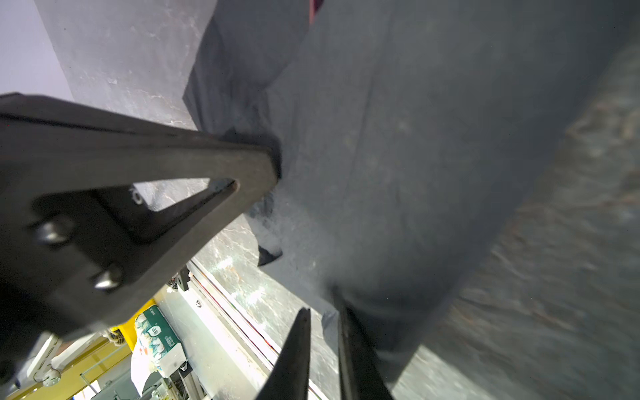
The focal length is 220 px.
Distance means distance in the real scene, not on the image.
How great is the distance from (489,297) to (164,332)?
2.367 feet

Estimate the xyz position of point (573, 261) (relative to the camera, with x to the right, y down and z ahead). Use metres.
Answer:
(0.060, 0.015, 0.053)

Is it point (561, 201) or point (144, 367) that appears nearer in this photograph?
point (561, 201)

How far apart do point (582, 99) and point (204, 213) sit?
4.29 inches

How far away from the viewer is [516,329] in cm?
6.6

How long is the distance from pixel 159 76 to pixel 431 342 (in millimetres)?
216

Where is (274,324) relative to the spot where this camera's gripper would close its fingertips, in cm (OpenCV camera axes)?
(-3.7, 4.6, 8.1)

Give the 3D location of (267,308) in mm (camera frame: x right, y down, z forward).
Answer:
(-43, 84, 173)

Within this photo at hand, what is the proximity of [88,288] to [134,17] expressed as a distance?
169 mm

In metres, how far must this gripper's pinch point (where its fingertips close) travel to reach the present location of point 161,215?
0.084

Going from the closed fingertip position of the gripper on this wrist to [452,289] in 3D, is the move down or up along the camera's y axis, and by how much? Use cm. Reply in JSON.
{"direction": "up", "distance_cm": 2.1}

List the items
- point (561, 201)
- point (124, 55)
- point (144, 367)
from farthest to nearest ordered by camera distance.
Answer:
point (144, 367), point (124, 55), point (561, 201)

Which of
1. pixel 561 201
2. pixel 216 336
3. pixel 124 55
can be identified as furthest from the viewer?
pixel 216 336

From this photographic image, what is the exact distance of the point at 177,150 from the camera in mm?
70

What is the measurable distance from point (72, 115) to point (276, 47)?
0.225 feet

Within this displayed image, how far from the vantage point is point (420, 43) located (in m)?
0.050

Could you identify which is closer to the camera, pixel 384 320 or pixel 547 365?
pixel 547 365

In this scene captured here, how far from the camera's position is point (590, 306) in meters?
0.054

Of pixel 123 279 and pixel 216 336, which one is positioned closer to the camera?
pixel 123 279

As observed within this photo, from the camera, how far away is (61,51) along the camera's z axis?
0.333 metres

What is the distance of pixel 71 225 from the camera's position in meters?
0.066

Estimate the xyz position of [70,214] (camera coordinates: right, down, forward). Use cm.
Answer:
(-7.5, 0.6, 6.6)

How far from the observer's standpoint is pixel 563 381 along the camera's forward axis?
6.3 cm

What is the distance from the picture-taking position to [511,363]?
0.071m

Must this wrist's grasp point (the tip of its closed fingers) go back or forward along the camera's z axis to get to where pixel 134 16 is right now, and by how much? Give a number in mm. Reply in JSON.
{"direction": "forward", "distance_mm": 57}

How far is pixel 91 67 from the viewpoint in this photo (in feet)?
0.859
